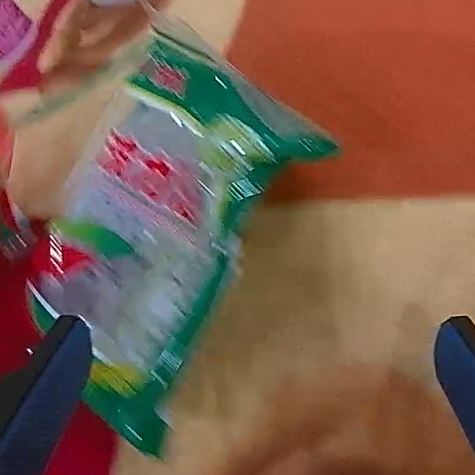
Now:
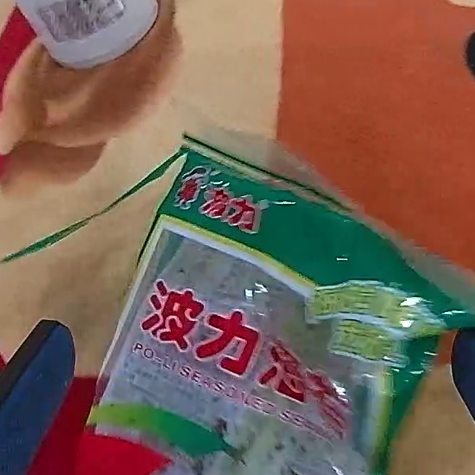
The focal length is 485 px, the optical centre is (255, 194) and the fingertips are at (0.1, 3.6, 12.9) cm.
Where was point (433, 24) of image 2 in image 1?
out of view
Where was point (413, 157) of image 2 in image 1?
[327, 48]
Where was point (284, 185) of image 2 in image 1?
[201, 59]
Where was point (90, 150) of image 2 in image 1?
[105, 61]
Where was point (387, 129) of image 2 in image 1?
[312, 29]
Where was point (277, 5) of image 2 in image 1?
out of view
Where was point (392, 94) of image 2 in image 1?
[323, 4]
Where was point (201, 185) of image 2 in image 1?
[154, 62]
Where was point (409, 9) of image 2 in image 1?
out of view
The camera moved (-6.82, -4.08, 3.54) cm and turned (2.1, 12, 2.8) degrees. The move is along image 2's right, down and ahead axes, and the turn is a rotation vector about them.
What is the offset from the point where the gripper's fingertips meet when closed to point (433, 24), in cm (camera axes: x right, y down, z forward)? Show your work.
Same point in image 1: out of view, so can't triangulate
Depth by eye: about 18.7 cm
Right of the camera: about 7.5 cm
Down from the camera: about -7.2 cm
From the fingertips = (right, down, depth) - fingertips = (7.5, -7.2, 18.7) - (0.1, 3.6, 12.9) = (7.4, -10.8, 5.8) cm
Would closing now pinch that exact spot? no
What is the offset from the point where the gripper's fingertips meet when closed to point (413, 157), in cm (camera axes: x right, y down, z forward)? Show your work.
Same point in image 1: (327, 48)
Lens distortion: small
With the camera's turn undone = (327, 48) rotated by (-2.1, -12, -2.8) degrees = (218, 67)
Shift in x = 218 - 413 = -195 px
Pixels from centre = 218 - 255 = -37 px
Depth = (focal length * move right - pixels from centre * move ahead) / shift = (485 * (-6.82) - (-37) * 3.54) / (-195) = (-3307.7 - (-130.98)) / (-195) = -3176.72 / (-195) = 16.3 cm
Right of the camera: about 5.5 cm
Down from the camera: about -1.3 cm
From the fingertips = (right, down, depth) - fingertips = (5.5, -1.3, 16.3) - (0.1, 3.6, 12.9) = (5.4, -4.9, 3.4) cm
Would closing now pinch that exact spot? no
